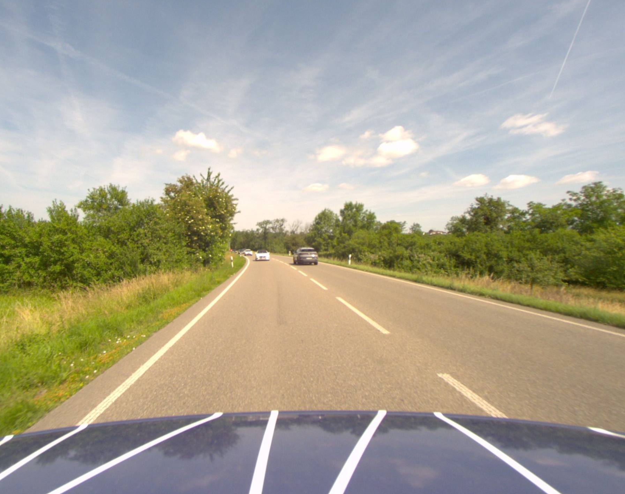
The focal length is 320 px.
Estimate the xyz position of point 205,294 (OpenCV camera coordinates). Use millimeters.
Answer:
(-4107, 1798, 11480)

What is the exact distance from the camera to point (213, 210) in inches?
928

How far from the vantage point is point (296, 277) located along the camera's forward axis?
17.7 metres

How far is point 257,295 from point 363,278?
289 inches

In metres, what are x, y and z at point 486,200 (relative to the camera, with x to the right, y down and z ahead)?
(20.04, -5.42, 40.45)

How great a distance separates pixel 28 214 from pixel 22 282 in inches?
154

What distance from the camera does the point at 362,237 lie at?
40.5 metres

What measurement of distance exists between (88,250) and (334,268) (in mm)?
16297

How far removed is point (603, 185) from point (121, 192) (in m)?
54.9

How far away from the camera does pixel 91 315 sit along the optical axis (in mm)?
7718

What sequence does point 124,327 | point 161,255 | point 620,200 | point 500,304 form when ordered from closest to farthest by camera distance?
point 124,327
point 500,304
point 161,255
point 620,200

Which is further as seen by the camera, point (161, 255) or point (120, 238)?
point (161, 255)

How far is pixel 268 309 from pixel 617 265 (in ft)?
81.4

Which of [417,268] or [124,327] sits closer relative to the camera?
[124,327]

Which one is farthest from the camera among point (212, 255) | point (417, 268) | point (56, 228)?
point (417, 268)

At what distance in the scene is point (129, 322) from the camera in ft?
22.3

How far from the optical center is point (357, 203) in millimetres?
57598

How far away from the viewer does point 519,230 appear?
1651 inches

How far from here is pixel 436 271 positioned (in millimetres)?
35551

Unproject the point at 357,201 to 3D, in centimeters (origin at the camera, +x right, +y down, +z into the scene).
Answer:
(726, -793, 5746)

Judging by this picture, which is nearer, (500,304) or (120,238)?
(500,304)

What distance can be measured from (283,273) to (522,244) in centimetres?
2826

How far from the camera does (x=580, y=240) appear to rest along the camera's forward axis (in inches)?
1446
